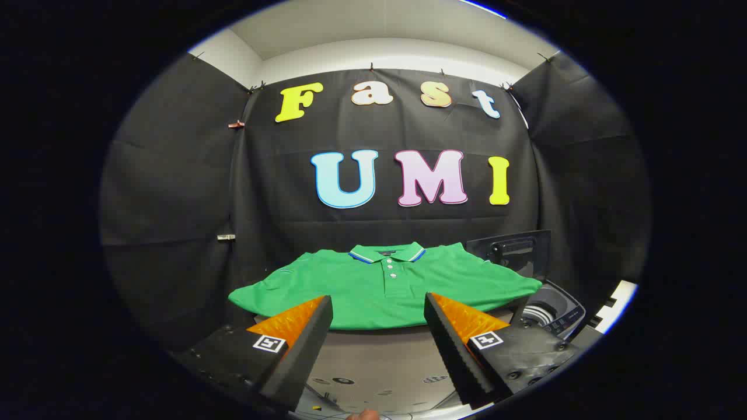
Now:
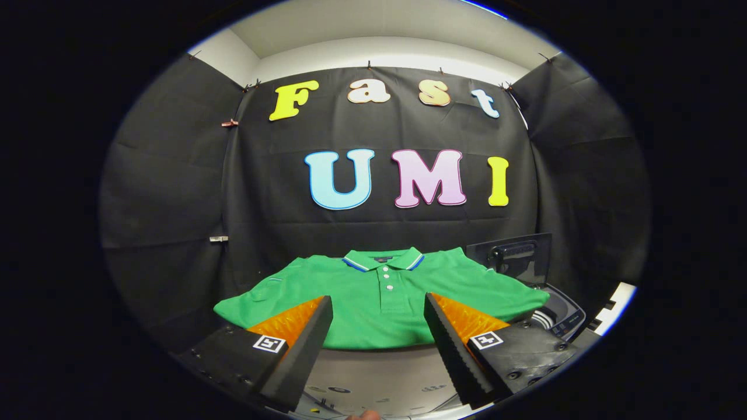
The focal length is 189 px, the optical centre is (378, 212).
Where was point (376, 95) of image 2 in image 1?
[379, 97]
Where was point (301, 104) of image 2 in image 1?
[306, 106]
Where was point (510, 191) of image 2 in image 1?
[511, 189]
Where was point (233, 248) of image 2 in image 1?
[240, 246]
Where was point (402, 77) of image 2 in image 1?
[404, 79]
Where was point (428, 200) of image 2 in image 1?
[430, 199]
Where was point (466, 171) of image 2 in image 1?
[467, 170]
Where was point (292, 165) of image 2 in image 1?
[299, 165]
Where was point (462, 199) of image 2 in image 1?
[463, 198]
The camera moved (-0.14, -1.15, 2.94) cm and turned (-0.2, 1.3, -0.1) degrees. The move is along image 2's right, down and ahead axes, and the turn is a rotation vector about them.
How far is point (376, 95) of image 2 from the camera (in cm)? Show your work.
Same point in image 1: (379, 97)
Lens distortion: too large to triangulate
Depth by eye ≈ 82.5 cm
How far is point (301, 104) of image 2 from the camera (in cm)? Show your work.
Same point in image 1: (306, 106)
Lens distortion: too large to triangulate
Depth by eye ≈ 78.1 cm
